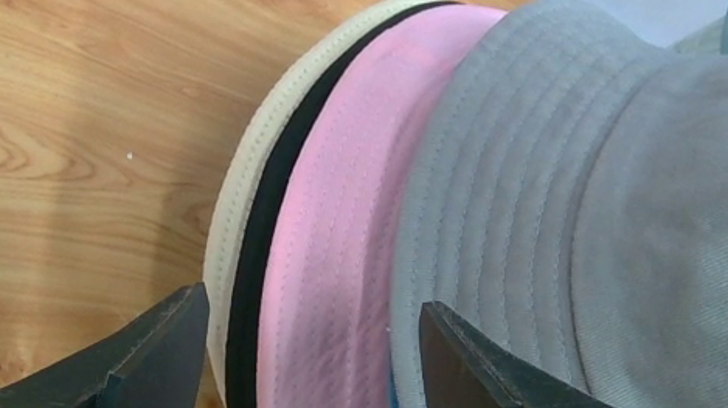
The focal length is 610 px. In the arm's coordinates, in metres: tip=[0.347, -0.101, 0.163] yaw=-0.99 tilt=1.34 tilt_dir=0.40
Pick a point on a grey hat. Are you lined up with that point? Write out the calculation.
Grey hat: at (604, 204)
Where the gripper would land, going straight down: (104, 380)
Gap right in the picture ≈ 0.062 m
Gap up in the picture ≈ 0.030 m
Picture right, in the arm's axes = (cos(yaw), sin(yaw)) = (cos(-0.99), sin(-0.99)) = (0.549, -0.836)
Picture up, in the arm's axes = (-sin(yaw), cos(yaw)) = (0.836, 0.549)
Move = gap right * picture right + gap up * picture up = 0.062 * (0.549, -0.836) + 0.030 * (0.836, 0.549) = (0.059, -0.035) m
Goal = tip + move = (0.347, -0.101) + (0.059, -0.035) = (0.406, -0.136) m
Distance to move = sqrt(0.059^2 + (-0.035)^2) = 0.069 m
Lined up (within 0.02 m)? 0.069 >= 0.02, so no
